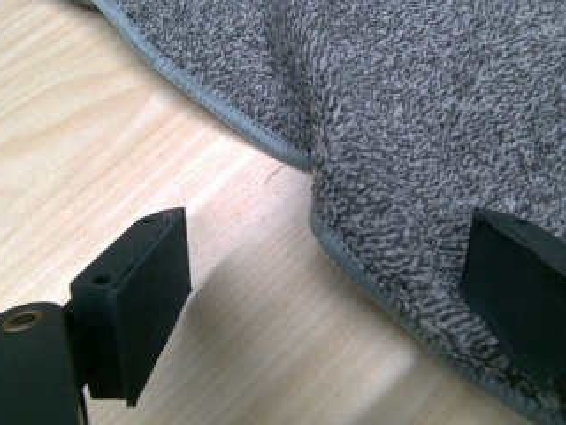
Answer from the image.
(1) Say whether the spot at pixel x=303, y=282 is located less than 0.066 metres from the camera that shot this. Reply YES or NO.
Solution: NO
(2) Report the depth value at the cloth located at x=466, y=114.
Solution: 0.107 metres
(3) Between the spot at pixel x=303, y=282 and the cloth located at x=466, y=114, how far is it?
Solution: 0.066 metres
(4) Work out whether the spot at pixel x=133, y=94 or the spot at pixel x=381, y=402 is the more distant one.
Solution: the spot at pixel x=133, y=94
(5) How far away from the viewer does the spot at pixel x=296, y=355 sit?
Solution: 0.098 metres
